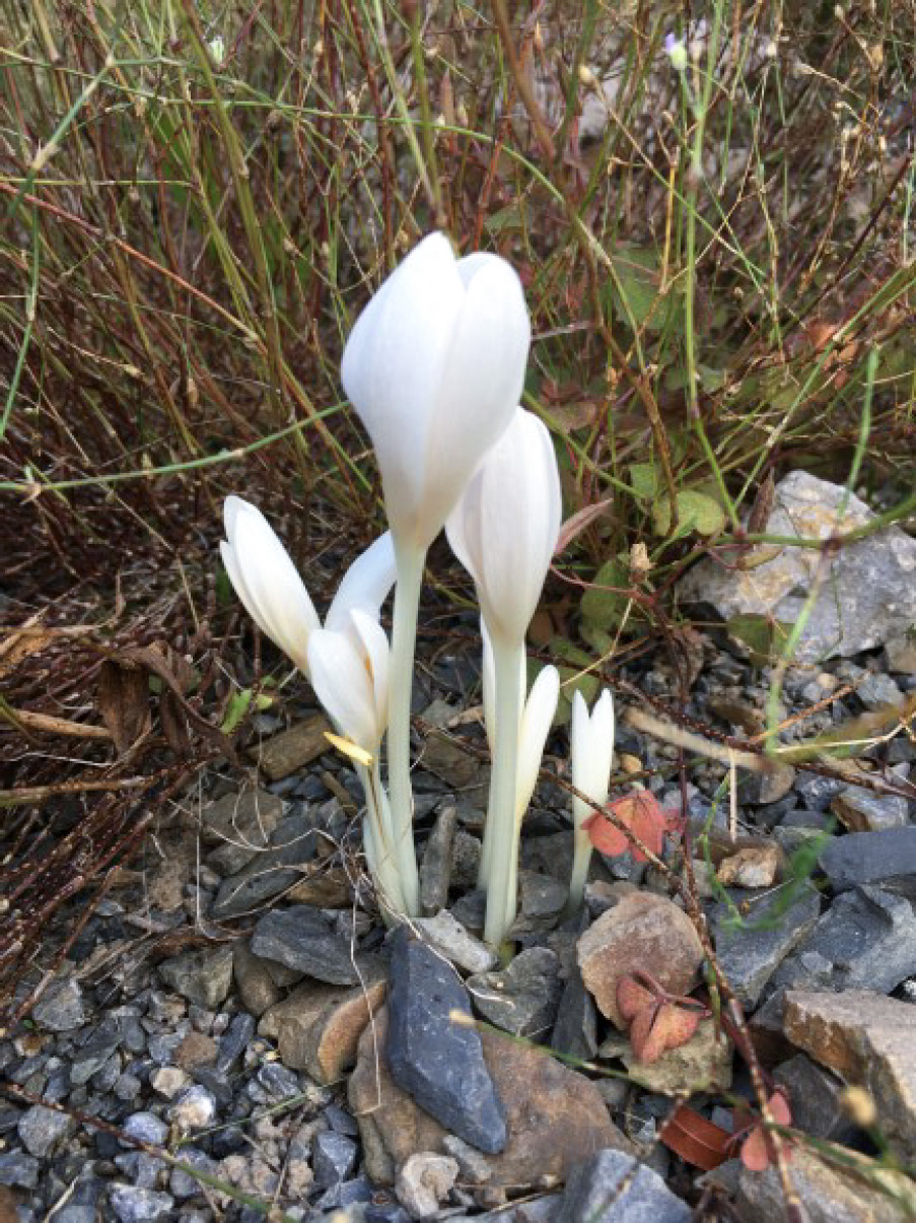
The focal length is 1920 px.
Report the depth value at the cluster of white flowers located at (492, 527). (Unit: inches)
Approx. 15.9 inches.
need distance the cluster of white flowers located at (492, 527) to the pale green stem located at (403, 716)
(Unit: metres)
Approx. 0.058 metres.
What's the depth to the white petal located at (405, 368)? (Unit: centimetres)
Approx. 37.1 centimetres.
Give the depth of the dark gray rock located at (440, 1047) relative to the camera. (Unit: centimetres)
Approx. 43.9 centimetres.
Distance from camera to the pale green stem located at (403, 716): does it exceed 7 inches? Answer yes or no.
Yes.
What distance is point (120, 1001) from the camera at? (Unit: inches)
Approx. 19.2 inches.
